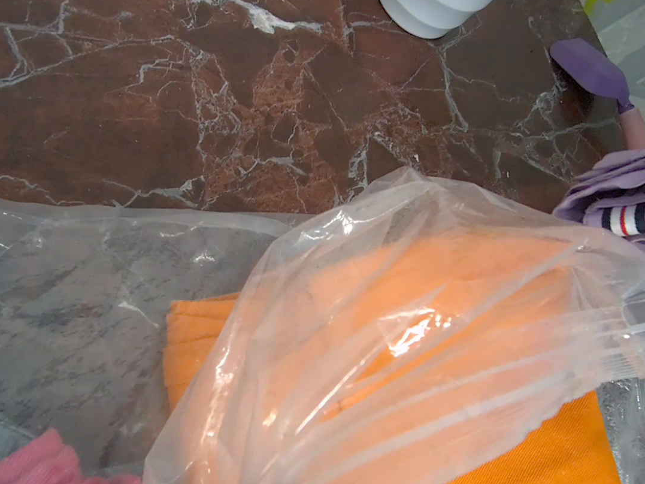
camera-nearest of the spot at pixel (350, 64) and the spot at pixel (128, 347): the spot at pixel (128, 347)
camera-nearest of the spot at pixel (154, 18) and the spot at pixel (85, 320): the spot at pixel (85, 320)
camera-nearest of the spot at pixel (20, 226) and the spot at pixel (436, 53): the spot at pixel (20, 226)
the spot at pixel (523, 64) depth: 473 millimetres
